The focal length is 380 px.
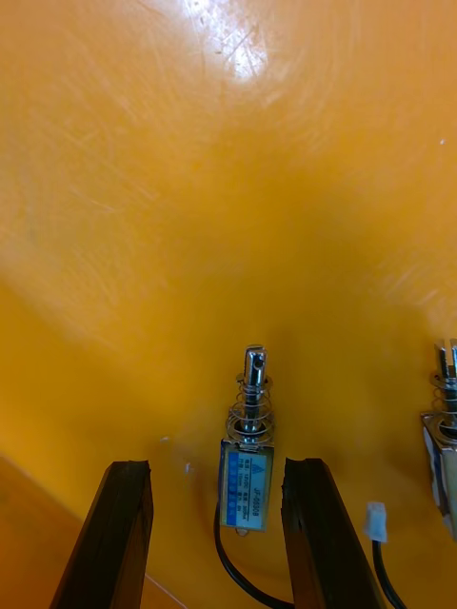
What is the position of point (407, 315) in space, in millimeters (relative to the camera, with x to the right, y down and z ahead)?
(47, 5, 94)

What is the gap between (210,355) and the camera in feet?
0.34

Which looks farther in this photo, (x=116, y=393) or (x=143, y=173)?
(x=116, y=393)

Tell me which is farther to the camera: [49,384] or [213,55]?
[49,384]

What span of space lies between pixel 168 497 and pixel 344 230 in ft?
0.33

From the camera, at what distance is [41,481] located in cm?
12.4

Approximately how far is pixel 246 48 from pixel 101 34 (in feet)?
0.10

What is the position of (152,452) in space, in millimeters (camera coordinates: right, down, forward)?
(-21, 49, 116)

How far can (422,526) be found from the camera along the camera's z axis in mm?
115

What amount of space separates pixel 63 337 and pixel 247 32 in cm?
8.9

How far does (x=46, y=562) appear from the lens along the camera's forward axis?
11.5cm

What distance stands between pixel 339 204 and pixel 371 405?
0.185 ft

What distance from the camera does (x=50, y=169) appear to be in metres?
0.09

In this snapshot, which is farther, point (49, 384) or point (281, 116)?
point (49, 384)

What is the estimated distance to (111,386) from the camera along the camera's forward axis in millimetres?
110

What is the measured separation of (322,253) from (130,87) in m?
0.06

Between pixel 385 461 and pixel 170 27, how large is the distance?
0.411 feet

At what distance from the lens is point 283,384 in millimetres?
104

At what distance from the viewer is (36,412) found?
11.5 centimetres

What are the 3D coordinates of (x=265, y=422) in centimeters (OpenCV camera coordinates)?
(1.2, 3.5, 10.1)

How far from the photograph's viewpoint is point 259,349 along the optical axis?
0.328 feet
